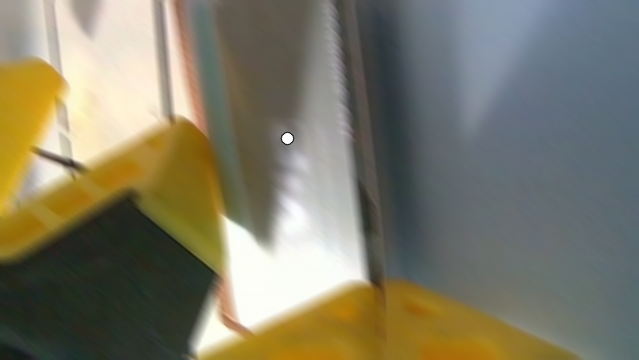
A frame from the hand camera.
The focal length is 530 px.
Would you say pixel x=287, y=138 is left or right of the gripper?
left
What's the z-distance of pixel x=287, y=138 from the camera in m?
0.12m
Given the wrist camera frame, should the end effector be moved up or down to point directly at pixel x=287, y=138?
up
